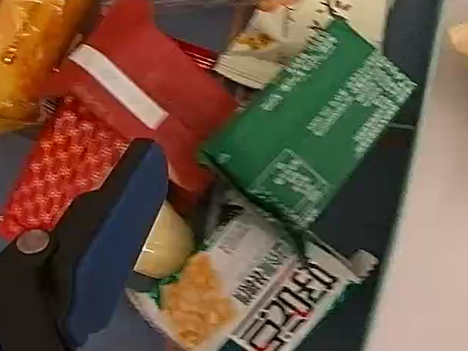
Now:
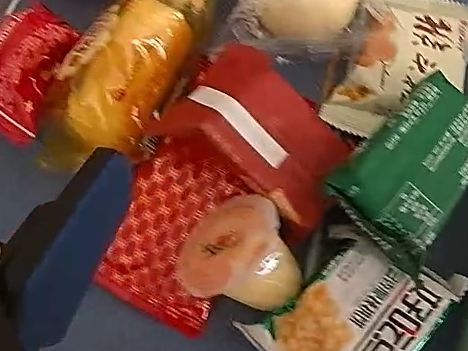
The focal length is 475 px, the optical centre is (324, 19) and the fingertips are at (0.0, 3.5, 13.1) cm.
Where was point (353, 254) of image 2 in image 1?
[236, 224]
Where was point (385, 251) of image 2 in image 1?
[271, 224]
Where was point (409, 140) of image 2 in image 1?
[294, 99]
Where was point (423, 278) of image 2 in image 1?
[317, 254]
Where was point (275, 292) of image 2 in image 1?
[155, 261]
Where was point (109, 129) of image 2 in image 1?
[2, 93]
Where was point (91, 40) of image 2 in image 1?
out of view
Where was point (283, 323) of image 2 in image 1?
[169, 294]
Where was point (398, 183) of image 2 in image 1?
[274, 151]
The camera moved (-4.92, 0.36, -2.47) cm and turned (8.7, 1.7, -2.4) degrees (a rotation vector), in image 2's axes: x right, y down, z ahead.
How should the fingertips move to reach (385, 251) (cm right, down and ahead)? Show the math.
Match in image 1: (271, 224)
Lens distortion: too large to triangulate
Estimated depth ≈ 16.4 cm
Right of the camera ≈ 2.4 cm
Down from the camera ≈ 8.8 cm
From the fingertips = (right, down, depth) − fingertips = (2.4, 8.8, 16.4) − (0.0, 3.5, 13.1) = (2.4, 5.3, 3.3) cm
Between the fingers? no
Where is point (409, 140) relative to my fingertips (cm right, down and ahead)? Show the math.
Match in image 1: (294, 99)
Lens distortion: small
Without the rotation = (294, 99) rotated by (-8.7, -1.7, 2.4) degrees = (273, 174)
Disparity in x = 273 − 409 = -136 px
Pixels from centre = 273 − 324 = -51 px
Depth = (focal length × move right − pixels from centre × move ahead) / disparity = (475 × (-4.92) − (-51) × (-2.47)) / (-136) = (-2337 − 125.97) / (-136) = -2462.97 / (-136) = 18.1 cm
Right of the camera ≈ 3.4 cm
Down from the camera ≈ 4.8 cm
From the fingertips = (right, down, depth) − fingertips = (3.4, 4.8, 18.1) − (0.0, 3.5, 13.1) = (3.4, 1.3, 5.0) cm
Between the fingers? no
